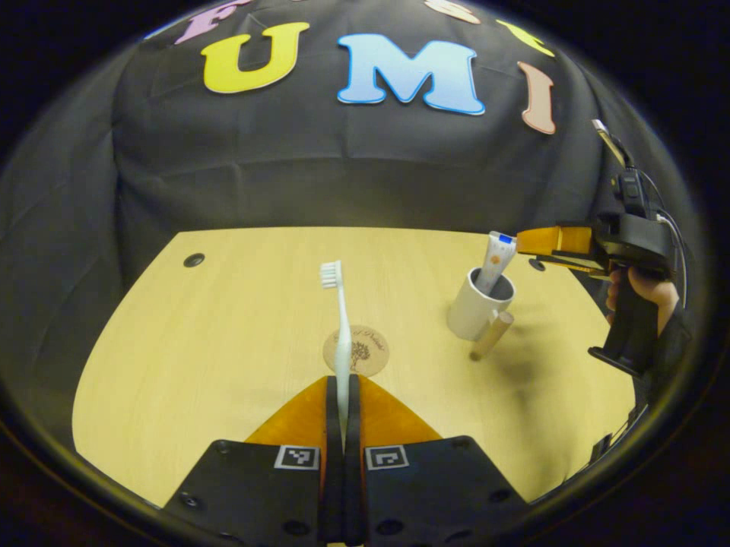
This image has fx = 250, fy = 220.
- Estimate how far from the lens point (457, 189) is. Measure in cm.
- 64.6 centimetres
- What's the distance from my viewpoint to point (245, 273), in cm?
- 42.3 centimetres
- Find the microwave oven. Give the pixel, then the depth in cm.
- I'd need a view that shows the microwave oven, and this one doesn't.
